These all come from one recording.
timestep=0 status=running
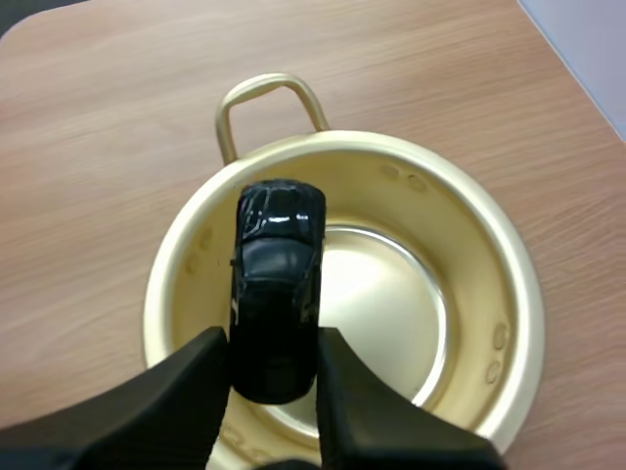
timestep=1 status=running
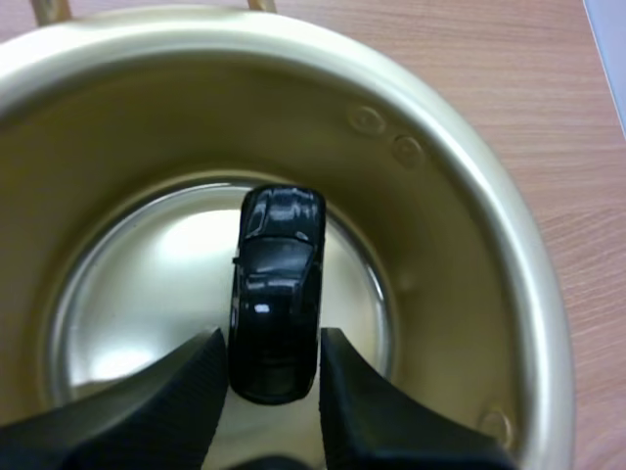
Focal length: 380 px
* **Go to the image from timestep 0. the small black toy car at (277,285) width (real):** 25 millimeters
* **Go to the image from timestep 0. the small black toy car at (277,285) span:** 67 millimeters
